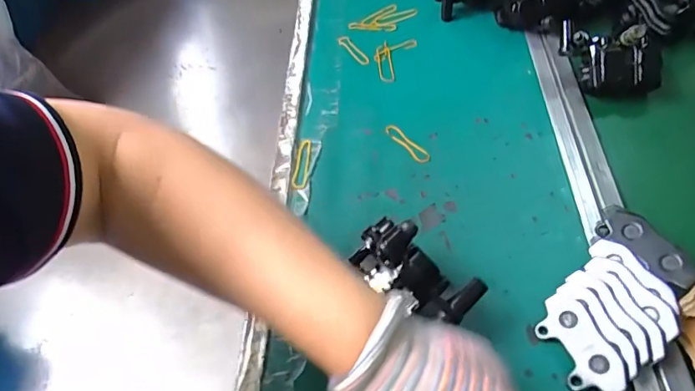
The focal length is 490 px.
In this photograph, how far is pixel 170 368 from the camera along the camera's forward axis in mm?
1150

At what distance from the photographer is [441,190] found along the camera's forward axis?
454 mm

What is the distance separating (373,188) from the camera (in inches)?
18.18

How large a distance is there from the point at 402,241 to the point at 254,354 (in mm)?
143

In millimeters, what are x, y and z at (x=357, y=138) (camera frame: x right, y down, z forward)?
(10, -59, 502)

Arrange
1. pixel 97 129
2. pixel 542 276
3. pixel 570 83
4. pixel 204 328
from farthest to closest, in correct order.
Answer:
pixel 204 328, pixel 570 83, pixel 542 276, pixel 97 129

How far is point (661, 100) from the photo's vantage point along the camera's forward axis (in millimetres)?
505

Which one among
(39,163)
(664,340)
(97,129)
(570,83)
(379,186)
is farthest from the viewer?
(570,83)

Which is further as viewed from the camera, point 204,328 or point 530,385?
point 204,328

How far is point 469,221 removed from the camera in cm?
43.2

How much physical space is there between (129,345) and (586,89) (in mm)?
1140

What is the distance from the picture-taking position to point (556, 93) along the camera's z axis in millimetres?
523

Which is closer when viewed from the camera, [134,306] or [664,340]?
[664,340]

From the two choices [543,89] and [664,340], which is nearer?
[664,340]

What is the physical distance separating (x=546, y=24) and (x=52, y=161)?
0.541 metres

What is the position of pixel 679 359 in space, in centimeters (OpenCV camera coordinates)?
(23.4, 11.6, 34.2)

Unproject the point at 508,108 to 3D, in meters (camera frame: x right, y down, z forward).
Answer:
(0.175, -0.095, 0.527)

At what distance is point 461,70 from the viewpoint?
570mm

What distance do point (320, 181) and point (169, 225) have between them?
221mm

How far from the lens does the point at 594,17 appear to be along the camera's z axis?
0.610 metres

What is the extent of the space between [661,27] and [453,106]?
0.258m

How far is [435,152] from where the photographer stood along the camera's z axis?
1.585 ft

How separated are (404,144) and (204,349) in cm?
87.3
